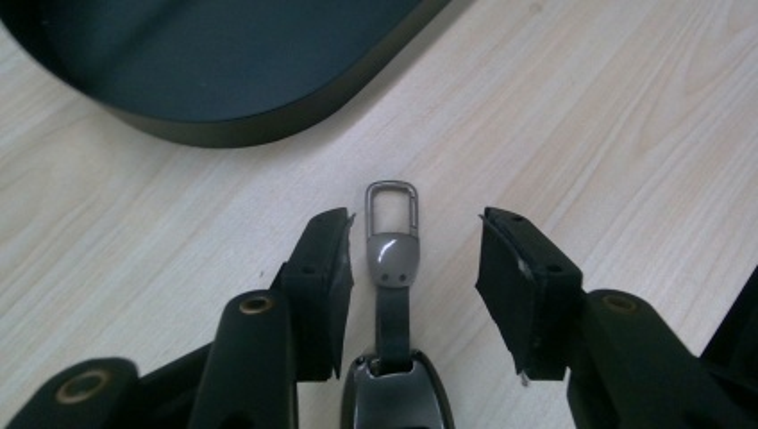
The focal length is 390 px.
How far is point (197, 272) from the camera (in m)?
0.149
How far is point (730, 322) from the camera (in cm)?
16.6
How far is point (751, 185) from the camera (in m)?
0.177
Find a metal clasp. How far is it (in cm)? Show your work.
Position in the image: (394, 247)
Endpoints: (393, 181), (393, 286)
Span in the image = 286 - 181 = 105 px
Physical span ≈ 4.3 cm
Depth = focal length × physical span / span in the image = 390 × 4.3 / 105 = 16.0 cm
